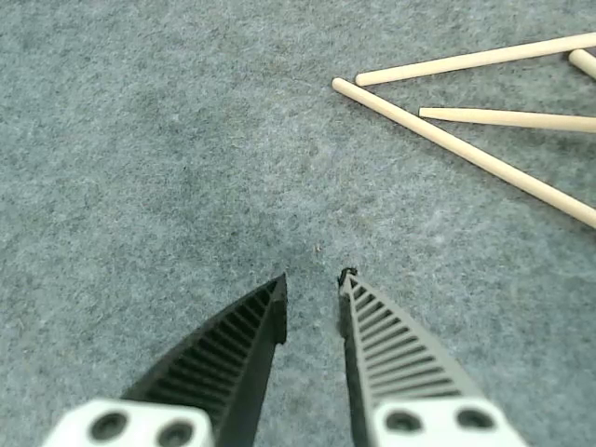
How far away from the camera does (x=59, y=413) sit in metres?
0.17

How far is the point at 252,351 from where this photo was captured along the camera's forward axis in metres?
0.10

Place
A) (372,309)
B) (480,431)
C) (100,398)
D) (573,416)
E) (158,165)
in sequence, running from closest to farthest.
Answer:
(480,431) → (372,309) → (573,416) → (100,398) → (158,165)

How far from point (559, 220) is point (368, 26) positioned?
0.12 m

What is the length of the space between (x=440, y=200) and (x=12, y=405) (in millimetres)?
199

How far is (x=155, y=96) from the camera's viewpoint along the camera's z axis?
0.22 meters

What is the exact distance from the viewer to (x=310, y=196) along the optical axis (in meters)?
0.18

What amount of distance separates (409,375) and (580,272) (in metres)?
0.10

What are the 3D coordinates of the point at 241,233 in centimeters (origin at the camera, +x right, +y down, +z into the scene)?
(-2.4, 0.5, 18.1)

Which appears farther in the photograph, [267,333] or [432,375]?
[267,333]

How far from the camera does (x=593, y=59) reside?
0.17m

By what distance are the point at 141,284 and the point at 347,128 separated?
11.4 cm

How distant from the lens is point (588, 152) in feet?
0.52

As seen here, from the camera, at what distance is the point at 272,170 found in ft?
0.61

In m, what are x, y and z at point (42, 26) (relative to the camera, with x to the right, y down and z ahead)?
(-0.154, -0.118, 0.253)

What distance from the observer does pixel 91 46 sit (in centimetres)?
23.8

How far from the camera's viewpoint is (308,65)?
200mm

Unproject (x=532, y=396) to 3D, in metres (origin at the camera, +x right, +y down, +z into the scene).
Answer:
(0.077, 0.057, 0.139)

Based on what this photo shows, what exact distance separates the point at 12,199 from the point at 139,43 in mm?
105

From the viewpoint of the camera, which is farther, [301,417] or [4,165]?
[4,165]

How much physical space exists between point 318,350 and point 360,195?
0.06m

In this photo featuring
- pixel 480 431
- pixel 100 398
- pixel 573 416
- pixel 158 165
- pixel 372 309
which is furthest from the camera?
pixel 158 165

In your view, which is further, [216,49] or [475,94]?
[216,49]
